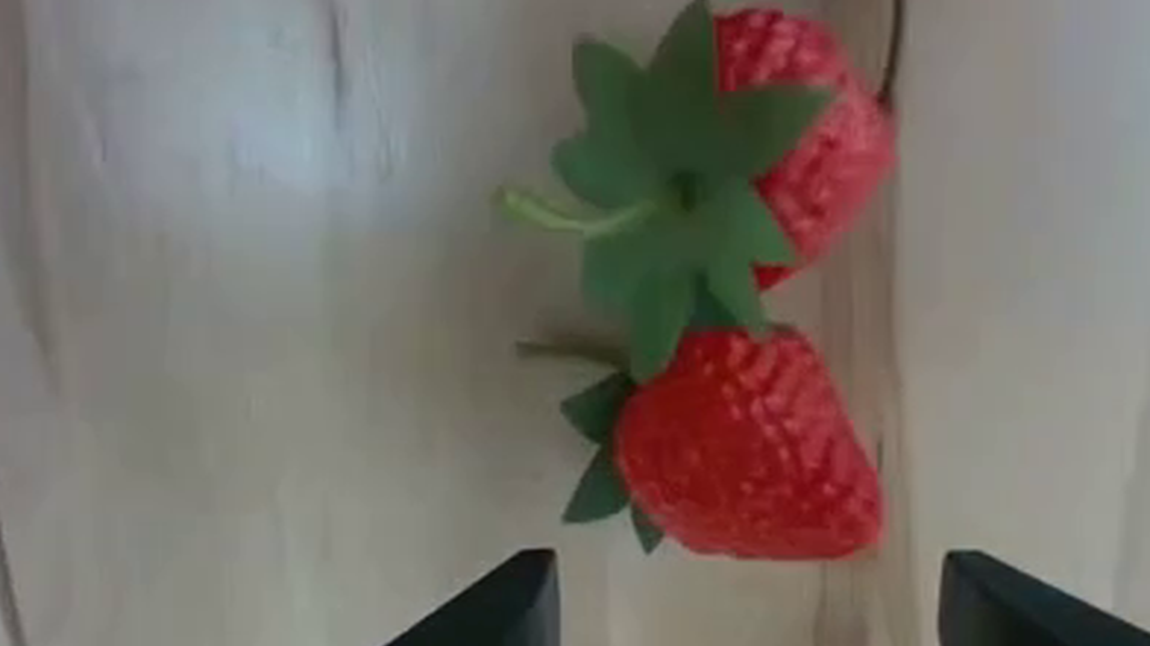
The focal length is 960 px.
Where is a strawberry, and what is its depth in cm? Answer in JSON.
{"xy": [731, 462], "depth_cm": 11.9}
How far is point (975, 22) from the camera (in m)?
0.133
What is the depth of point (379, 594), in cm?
14.5
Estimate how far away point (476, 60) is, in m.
0.124
